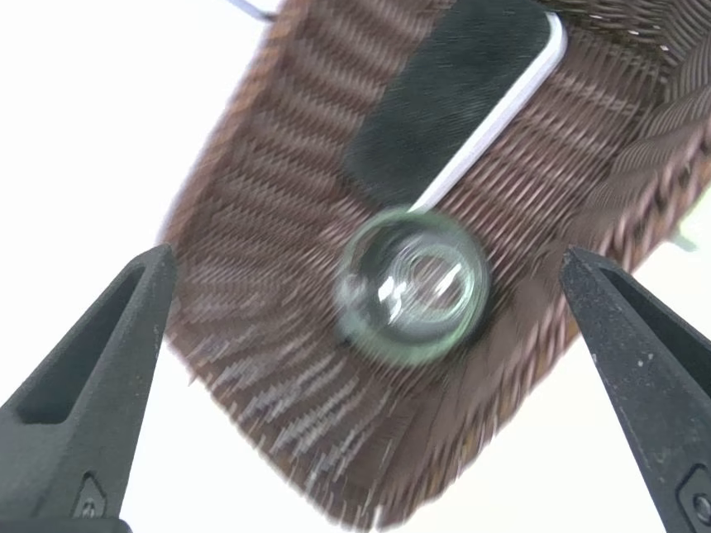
<question>What's the difference between how far pixel (117, 34) is and how far the dish @ (417, 295) is from the camera? Answer in mm.</question>
<answer>181 millimetres</answer>
<question>What's the difference between how far pixel (97, 145) is and how far pixel (200, 241) is from the camera? Answer in mm.</question>
<answer>183 millimetres</answer>
<question>Is pixel (463, 116) nearer than 430 millimetres to the camera or not?</question>
<answer>yes</answer>
<question>Distance from camera to pixel (202, 278): does it exceed 200 millimetres?</question>
<answer>yes</answer>
<question>camera to pixel (393, 318) distance pls
Answer in mm.</question>
<answer>314 millimetres</answer>
<question>Let me know the depth of pixel (216, 356). Answer in mm.</question>
<answer>298 millimetres</answer>
